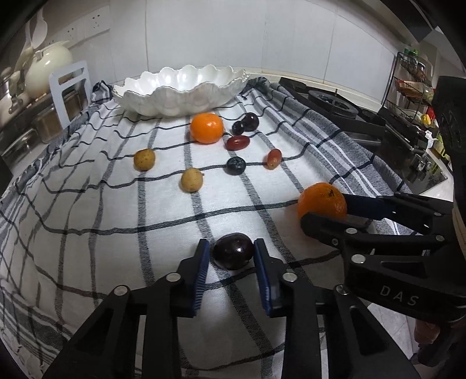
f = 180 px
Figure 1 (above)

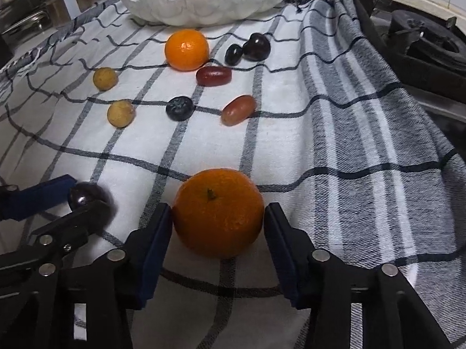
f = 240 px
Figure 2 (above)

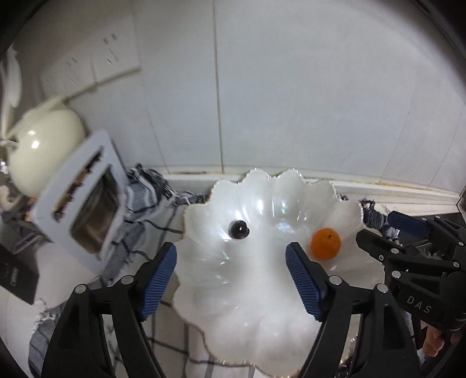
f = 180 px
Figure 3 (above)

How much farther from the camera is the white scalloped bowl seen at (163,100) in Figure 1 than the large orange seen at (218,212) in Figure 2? 0.121 metres
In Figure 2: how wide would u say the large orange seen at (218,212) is 0.044 metres
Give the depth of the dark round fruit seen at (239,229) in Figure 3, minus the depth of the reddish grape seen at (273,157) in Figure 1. 0.058 metres
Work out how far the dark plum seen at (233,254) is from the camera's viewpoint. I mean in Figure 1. 0.111 metres
